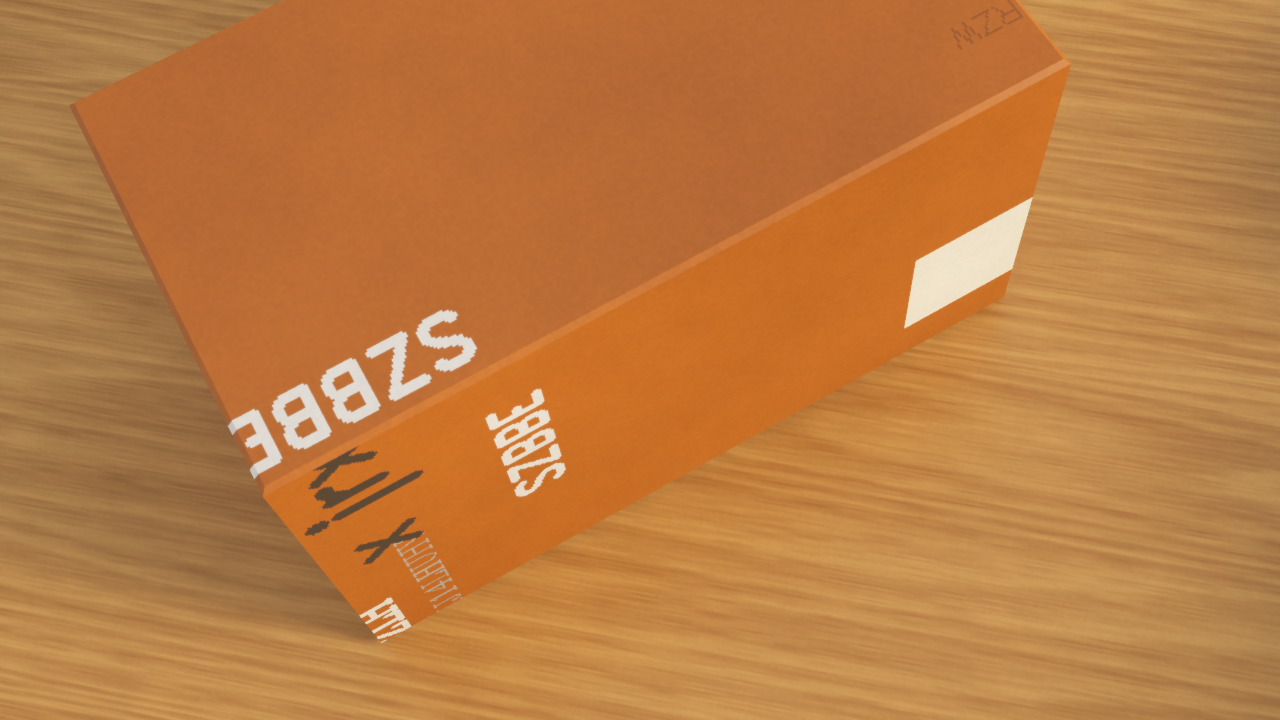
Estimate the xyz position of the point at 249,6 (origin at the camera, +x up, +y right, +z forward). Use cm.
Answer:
(6.8, -7.5, 32.7)

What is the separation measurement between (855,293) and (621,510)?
56mm

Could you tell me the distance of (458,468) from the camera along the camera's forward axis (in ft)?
0.76

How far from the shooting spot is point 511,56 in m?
0.23

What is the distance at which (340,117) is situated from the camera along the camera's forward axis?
0.23m

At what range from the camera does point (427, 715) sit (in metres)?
0.27

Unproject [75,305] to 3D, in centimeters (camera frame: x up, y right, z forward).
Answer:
(1.0, -10.0, 30.2)

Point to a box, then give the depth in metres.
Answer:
(559,244), 0.219 metres

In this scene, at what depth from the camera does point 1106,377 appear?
0.930 feet

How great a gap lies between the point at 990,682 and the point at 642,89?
108 millimetres

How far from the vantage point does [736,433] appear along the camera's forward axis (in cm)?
27.7

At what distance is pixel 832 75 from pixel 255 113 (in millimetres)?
78

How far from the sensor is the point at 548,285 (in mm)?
217

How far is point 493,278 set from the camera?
0.22m

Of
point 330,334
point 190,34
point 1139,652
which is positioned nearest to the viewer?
point 330,334

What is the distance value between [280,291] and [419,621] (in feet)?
0.25

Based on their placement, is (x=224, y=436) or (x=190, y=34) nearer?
(x=224, y=436)

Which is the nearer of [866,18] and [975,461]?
[866,18]
